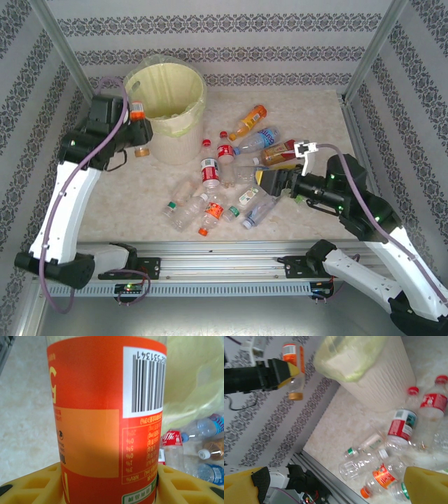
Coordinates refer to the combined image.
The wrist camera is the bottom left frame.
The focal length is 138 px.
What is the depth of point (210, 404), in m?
0.171
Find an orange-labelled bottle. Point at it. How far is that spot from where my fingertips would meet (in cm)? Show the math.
Where the fingertips would meet: at (110, 471), depth: about 9.4 cm
Orange-labelled bottle: at (105, 413), depth: about 5.0 cm
Forward = object depth - fingertip depth = 5.0 - 9.4 = -4.4 cm
Right of the fingertips: about -0.2 cm
Down from the fingertips: about -3.7 cm
Total distance = sqrt(forward^2 + right^2 + down^2) = sqrt((-4.4)^2 + (-0.2)^2 + (-3.7)^2) = 5.8 cm
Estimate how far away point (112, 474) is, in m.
0.055
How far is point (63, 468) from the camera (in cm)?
6.8
